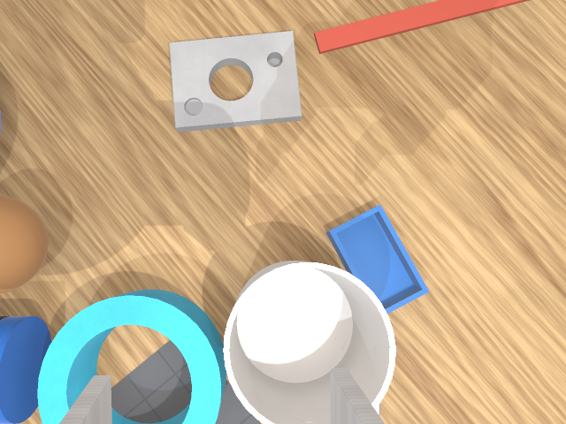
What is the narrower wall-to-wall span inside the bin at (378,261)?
Around 1.3 in.
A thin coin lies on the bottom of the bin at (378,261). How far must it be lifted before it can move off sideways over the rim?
Around 0.5 in.
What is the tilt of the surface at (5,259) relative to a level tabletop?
Around 50°.
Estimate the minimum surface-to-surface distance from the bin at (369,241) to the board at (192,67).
Around 3.3 in.
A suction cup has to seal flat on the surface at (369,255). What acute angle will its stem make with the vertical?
Around 0°.
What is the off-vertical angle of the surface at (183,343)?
Around 90°.
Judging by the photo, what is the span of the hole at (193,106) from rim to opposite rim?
Around 0.5 in.
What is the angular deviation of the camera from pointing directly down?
Around 7°.
